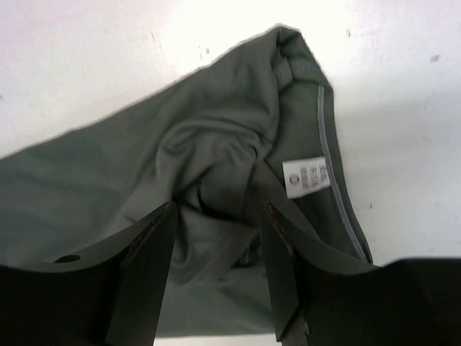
1. How wide is the small white label near 306,176 from the gripper's point of view?
30mm
2. Checking: how far is the small white label near 306,176 from my camera right now?
200mm
